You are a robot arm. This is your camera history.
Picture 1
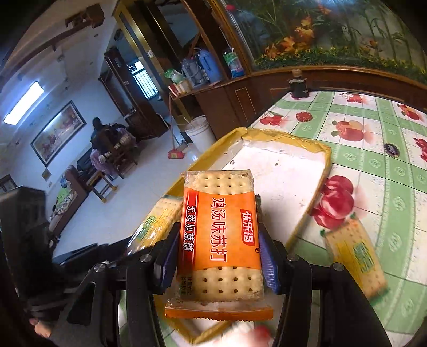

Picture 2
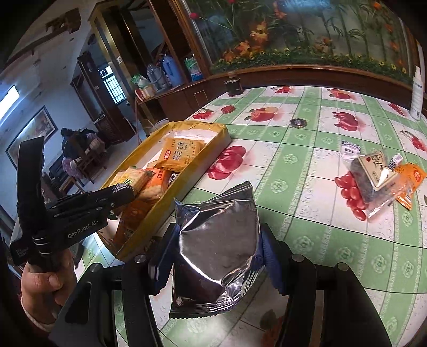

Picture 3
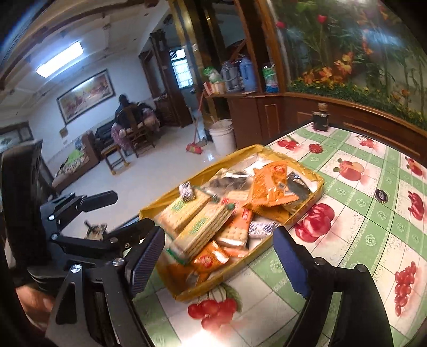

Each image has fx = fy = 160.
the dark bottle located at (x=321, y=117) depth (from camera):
43.3 centimeters
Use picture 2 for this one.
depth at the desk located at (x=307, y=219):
16.3 centimeters
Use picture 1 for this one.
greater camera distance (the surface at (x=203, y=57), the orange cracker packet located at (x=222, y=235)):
the surface at (x=203, y=57)
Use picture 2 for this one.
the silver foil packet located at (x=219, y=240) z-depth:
10.0 centimeters
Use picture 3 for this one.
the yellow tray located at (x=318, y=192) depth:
23.2 centimeters
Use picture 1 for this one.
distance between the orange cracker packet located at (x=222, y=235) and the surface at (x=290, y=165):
18.7 centimeters
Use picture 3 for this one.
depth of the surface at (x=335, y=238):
19.0 centimeters
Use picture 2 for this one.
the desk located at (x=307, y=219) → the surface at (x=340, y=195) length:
5.7 centimeters
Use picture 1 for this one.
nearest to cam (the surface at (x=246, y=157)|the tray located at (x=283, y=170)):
the tray located at (x=283, y=170)
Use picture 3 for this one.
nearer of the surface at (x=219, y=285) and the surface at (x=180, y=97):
the surface at (x=219, y=285)
